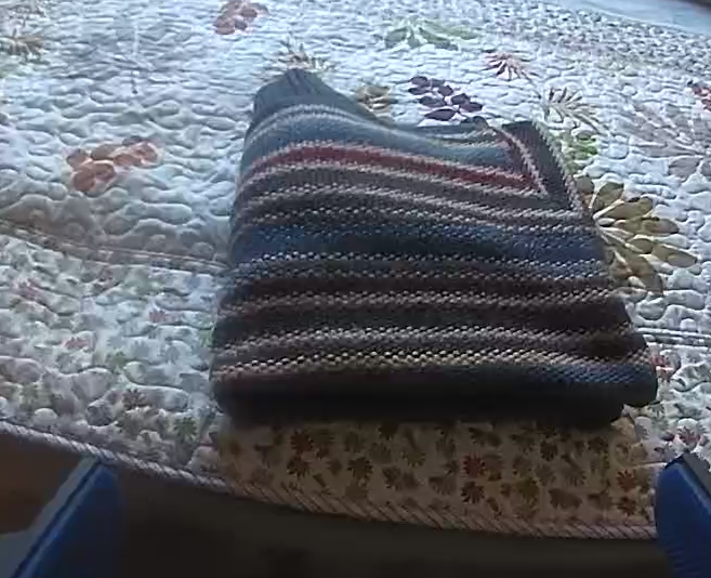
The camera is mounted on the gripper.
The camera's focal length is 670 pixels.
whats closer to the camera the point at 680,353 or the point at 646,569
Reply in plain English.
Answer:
The point at 646,569 is closest.
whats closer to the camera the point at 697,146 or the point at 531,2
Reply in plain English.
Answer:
The point at 697,146 is closest.
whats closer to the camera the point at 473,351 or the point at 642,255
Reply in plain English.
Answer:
The point at 473,351 is closest.
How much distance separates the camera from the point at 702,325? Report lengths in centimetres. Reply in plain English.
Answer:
Roughly 47.1 cm from the viewpoint.
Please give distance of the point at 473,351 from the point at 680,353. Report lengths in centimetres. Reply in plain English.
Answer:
Around 19.8 cm.
